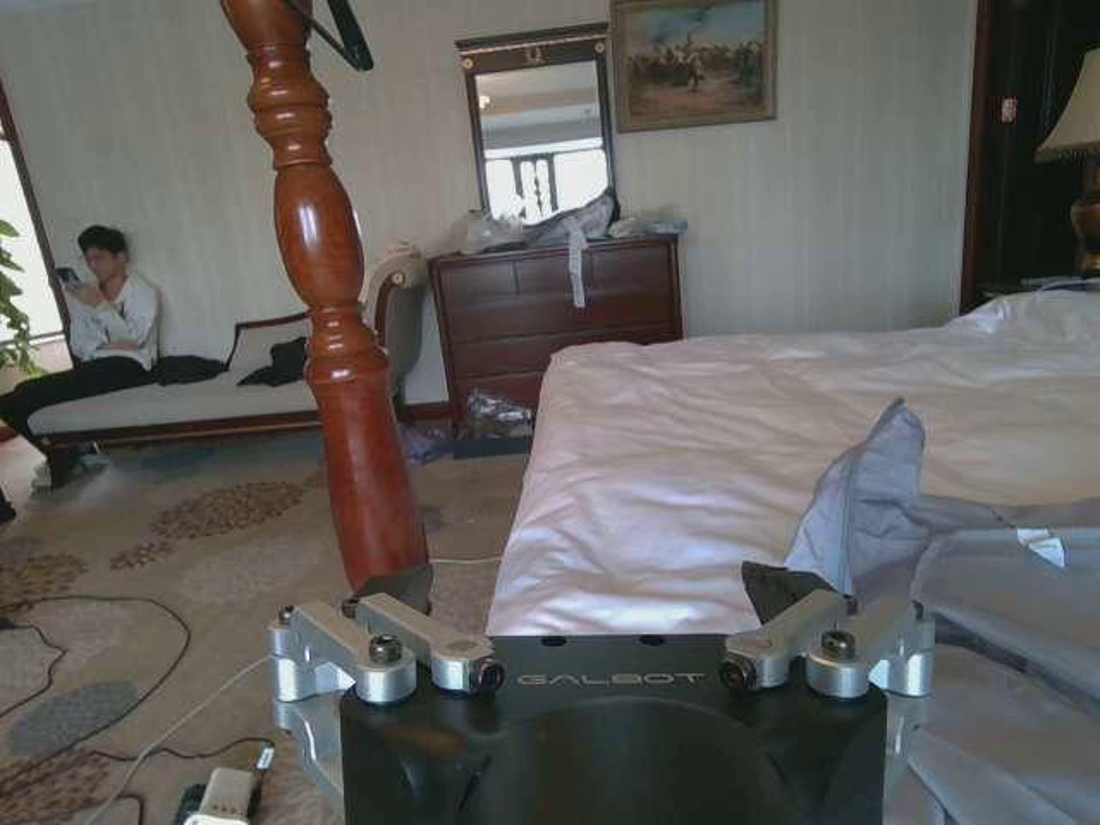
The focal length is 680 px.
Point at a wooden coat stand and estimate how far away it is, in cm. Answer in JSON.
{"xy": [375, 514], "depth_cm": 73.6}
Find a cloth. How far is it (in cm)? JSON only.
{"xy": [124, 318], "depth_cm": 354.2}
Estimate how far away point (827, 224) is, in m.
3.580
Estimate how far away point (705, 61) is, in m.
3.372
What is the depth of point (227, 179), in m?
3.576
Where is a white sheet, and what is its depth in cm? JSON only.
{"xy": [681, 454], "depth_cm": 91.8}
